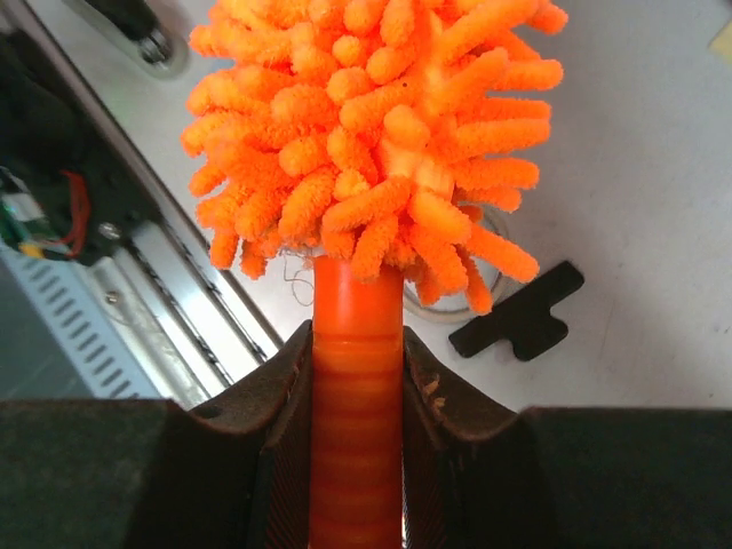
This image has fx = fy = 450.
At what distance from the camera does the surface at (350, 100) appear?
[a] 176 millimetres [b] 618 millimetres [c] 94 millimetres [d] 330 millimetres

c

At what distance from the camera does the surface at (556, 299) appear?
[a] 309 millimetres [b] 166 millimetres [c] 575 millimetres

a

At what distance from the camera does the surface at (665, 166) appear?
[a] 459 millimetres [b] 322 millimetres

b

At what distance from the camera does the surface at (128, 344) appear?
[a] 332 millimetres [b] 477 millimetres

a

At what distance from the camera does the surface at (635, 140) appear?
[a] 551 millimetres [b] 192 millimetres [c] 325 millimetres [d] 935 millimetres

c

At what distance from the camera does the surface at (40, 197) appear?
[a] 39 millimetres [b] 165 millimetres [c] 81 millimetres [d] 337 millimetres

d

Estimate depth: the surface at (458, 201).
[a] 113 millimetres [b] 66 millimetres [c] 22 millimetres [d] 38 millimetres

a

